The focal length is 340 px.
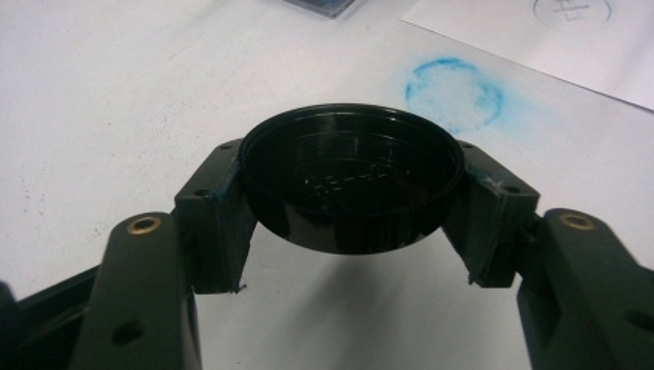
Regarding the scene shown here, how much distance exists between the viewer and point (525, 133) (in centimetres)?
14.8

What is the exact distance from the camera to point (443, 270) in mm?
123

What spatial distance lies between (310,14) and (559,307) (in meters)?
0.204

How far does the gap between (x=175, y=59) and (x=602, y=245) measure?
0.222 m

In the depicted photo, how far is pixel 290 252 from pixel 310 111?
0.058 meters

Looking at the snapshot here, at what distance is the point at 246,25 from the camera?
213 millimetres

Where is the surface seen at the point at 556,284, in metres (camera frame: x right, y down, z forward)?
(0.043, 0.019, 0.062)

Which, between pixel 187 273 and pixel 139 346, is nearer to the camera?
pixel 139 346

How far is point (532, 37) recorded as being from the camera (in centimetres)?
17.5

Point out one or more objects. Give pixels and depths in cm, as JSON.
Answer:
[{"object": "round black cap", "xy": [350, 181], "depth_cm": 10.2}]

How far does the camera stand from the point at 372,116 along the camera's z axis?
10.6 cm

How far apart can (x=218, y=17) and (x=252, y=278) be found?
0.587 ft

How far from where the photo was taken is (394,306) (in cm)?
12.0

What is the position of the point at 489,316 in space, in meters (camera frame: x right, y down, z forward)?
(0.056, 0.046, 0.114)

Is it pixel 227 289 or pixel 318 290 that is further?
pixel 318 290

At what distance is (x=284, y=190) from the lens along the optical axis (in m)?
0.098

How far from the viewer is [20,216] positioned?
0.525 feet

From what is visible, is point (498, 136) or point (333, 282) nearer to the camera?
point (333, 282)
